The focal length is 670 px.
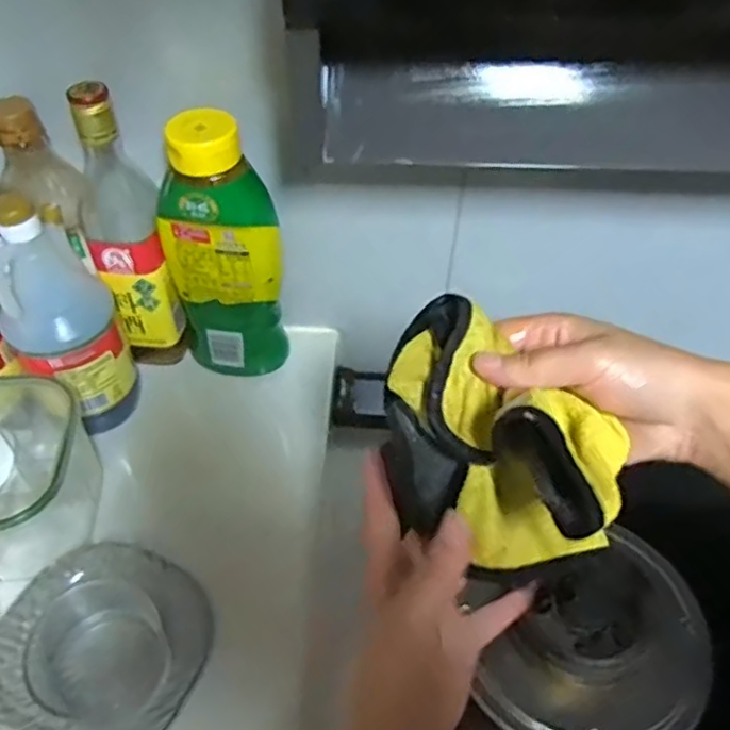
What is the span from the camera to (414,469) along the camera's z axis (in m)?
0.367

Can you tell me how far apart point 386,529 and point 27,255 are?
32.8 cm

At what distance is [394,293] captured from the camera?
2.296 ft

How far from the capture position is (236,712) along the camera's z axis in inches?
17.01

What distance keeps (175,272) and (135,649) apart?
0.298 metres

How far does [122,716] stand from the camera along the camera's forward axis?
435 millimetres

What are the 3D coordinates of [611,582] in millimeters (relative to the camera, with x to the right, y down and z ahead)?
(197, 175, 551)

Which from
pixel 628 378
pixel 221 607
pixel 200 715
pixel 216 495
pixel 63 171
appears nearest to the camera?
pixel 628 378

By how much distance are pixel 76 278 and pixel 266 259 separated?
15.0cm

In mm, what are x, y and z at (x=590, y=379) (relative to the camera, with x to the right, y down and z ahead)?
(107, 7, 331)

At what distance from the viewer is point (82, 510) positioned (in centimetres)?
52.4

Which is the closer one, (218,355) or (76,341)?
(76,341)

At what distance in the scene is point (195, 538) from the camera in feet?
1.680

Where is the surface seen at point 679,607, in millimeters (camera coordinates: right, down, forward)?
(257, 199, 566)

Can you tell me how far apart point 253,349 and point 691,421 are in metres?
0.388

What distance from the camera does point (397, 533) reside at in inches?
15.14

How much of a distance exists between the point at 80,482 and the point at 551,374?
1.237ft

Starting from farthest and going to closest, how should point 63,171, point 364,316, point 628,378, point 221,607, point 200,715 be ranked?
point 364,316 → point 63,171 → point 221,607 → point 200,715 → point 628,378

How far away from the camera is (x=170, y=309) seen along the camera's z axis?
59.8 cm

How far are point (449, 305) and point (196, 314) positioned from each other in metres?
0.304

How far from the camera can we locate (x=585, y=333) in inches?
13.76

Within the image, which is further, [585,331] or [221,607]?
[221,607]
